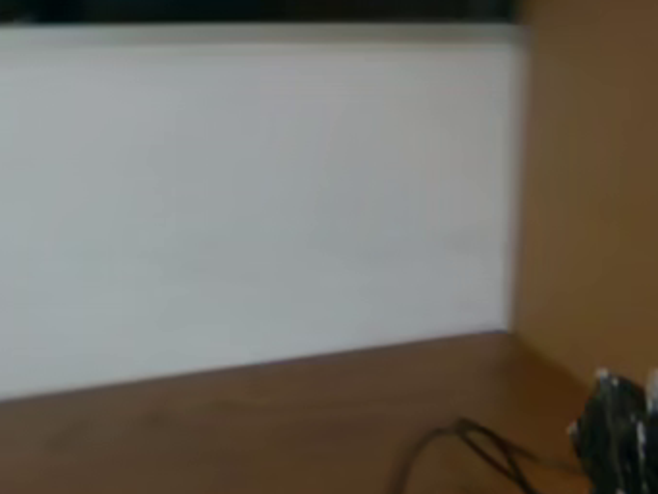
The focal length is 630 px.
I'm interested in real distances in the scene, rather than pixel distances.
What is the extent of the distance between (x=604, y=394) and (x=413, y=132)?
634 mm

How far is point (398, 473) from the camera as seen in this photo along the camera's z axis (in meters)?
0.55

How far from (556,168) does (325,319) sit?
12.22 inches

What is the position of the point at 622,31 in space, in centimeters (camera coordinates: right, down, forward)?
(27.8, -20.7, 62.3)

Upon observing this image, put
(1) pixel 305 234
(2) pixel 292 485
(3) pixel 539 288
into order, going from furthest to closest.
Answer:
(3) pixel 539 288, (1) pixel 305 234, (2) pixel 292 485

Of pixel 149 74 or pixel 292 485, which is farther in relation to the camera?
pixel 149 74

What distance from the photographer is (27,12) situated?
22.49 inches

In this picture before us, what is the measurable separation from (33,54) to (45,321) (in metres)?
0.27

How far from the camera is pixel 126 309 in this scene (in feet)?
2.14

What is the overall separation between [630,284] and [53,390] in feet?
1.96

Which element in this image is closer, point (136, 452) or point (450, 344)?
point (136, 452)

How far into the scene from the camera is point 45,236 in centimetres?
59.6

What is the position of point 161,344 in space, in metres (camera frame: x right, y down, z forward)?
(-0.186, 0.107, 0.678)

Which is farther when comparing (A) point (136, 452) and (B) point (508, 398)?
(B) point (508, 398)

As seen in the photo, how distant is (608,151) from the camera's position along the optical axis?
659 millimetres

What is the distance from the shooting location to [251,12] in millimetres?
653

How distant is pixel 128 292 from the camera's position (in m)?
0.65

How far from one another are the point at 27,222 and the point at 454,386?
0.47 m

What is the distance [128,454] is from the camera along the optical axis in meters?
0.55

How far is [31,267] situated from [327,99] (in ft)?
1.15

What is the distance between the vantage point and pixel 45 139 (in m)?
0.57

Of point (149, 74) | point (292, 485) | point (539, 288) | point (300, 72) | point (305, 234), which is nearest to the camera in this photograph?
point (292, 485)

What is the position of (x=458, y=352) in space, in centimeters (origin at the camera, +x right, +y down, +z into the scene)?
(14.8, 12.2, 76.2)
